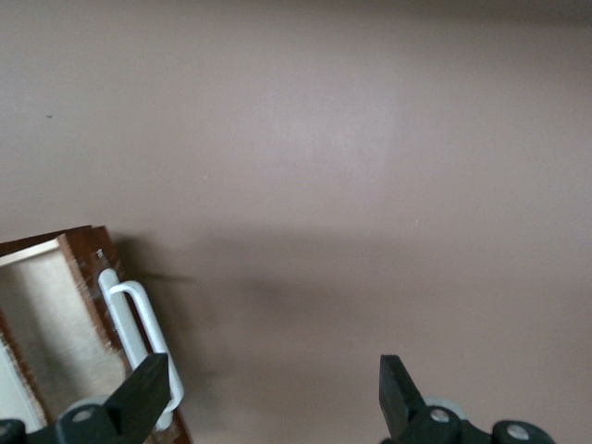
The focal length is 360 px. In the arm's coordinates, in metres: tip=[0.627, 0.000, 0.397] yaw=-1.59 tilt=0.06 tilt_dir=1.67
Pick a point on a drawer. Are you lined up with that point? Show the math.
Drawer: pixel (55, 319)
Spot straight below the gripper: (303, 216)
Gap right in the image ≈ -0.315 m
Gap up in the image ≈ -0.113 m
Image right, in the arm's axes = (cos(yaw), sin(yaw)) = (cos(-1.59), sin(-1.59)) = (-0.019, -1.000)
Image up, in the arm's axes = (-sin(yaw), cos(yaw)) = (1.000, -0.019)
Move = gap right × image right + gap up × image up = -0.315 × (-0.019, -1.000) + (-0.113) × (1.000, -0.019) = (-0.107, 0.317) m
Goal = tip + move = (0.627, 0.000) + (-0.107, 0.317) = (0.520, 0.317) m
Length of the move = √((-0.107)² + 0.317²) = 0.335 m
Lined up (within 0.02 m)? 0.335 ≥ 0.02, so no
